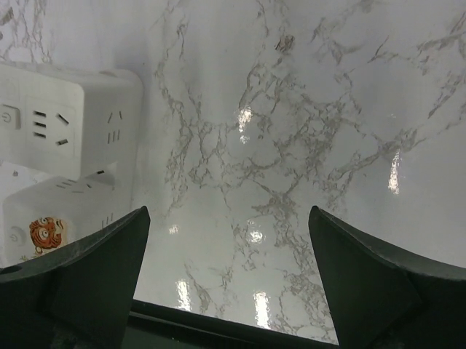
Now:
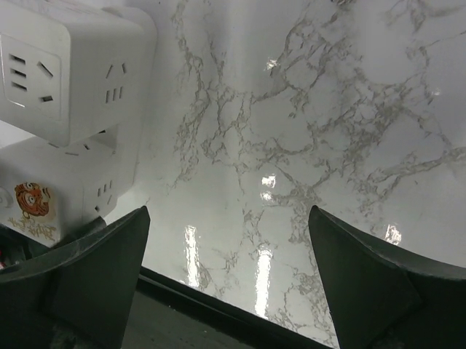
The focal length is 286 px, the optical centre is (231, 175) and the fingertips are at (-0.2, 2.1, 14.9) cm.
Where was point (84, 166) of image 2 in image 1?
[89, 201]
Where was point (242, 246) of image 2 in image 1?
[235, 260]
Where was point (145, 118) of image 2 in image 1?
[137, 158]
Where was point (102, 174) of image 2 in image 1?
[104, 207]
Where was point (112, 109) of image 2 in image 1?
[112, 148]
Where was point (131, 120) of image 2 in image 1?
[125, 160]
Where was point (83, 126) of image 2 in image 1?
[91, 162]
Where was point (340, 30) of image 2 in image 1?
[285, 69]
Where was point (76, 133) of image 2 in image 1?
[86, 168]
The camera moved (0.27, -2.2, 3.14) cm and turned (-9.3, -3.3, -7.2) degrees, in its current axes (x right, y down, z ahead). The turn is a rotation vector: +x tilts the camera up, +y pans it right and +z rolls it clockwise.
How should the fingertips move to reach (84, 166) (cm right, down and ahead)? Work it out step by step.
Match in image 1: (89, 201)
Lens distortion: small
Corrected for the turn = (89, 201) rotated by (9.3, 3.3, 7.2) degrees = (109, 138)
Shift in y = 138 − 166 = -28 px
Pixels from centre = 138 − 175 = -37 px
Depth = (focal length × move down − pixels from centre × move ahead) ÷ shift = (286 × (-2.2) − (-37) × 3.14) ÷ (-28) = (-629.2 − (-116.18)) ÷ (-28) = -513.02 ÷ (-28) = 18.3 cm
Right of the camera = (x − centre x) × depth ÷ focal length = (84 − 231) × 18.3 ÷ 286 = -9.4 cm
Down from the camera = (y − centre y) × depth ÷ focal length = (166 − 175) × 18.3 ÷ 286 = -0.6 cm
From the fingertips = (right, down, depth) − fingertips = (-9.4, -0.6, 18.3) − (-0.2, 2.1, 14.9) = (-9.2, -2.7, 3.4) cm
Would the fingertips close on that exact spot? no
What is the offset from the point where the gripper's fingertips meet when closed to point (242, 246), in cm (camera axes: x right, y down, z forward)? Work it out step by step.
Match in image 1: (235, 260)
Lens distortion: small
Corrected for the turn = (235, 260) rotated by (9.3, 3.3, 7.2) degrees = (244, 212)
Shift in y = 212 − 246 = -34 px
Pixels from centre = 212 − 175 = 37 px
Depth = (focal length × move down − pixels from centre × move ahead) ÷ shift = (286 × (-2.2) − 37 × 3.14) ÷ (-34) = (-629.2 − 116.18) ÷ (-34) = -745.38 ÷ (-34) = 21.9 cm
Right of the camera = (x − centre x) × depth ÷ focal length = (242 − 231) × 21.9 ÷ 286 = 0.8 cm
Down from the camera = (y − centre y) × depth ÷ focal length = (246 − 175) × 21.9 ÷ 286 = 5.4 cm
From the fingertips = (right, down, depth) − fingertips = (0.8, 5.4, 21.9) − (-0.2, 2.1, 14.9) = (1.0, 3.3, 7.0) cm
Would the fingertips close on that exact spot? no
